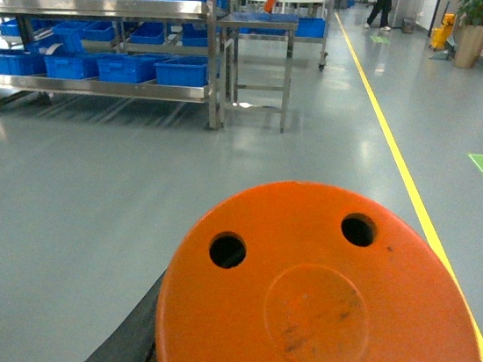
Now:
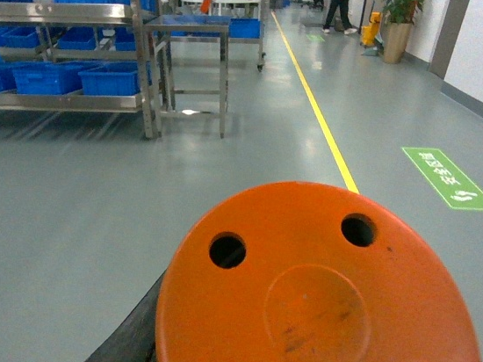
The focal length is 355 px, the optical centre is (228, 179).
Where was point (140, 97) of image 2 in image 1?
[207, 89]
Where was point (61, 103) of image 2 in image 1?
[136, 91]
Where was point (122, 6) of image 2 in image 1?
[199, 3]
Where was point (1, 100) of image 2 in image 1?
[85, 86]
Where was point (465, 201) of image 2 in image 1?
out of view
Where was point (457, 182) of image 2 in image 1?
out of view
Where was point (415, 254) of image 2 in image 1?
on the gripper
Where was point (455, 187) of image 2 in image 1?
out of view
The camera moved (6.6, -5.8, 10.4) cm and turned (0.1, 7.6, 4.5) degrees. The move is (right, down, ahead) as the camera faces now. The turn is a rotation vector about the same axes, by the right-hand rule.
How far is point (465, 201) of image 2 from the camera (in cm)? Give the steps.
Same point in image 1: out of view, so can't triangulate
Depth ≈ 194.3 cm
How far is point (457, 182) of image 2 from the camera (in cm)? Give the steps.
Same point in image 1: out of view, so can't triangulate
Depth ≈ 212.3 cm
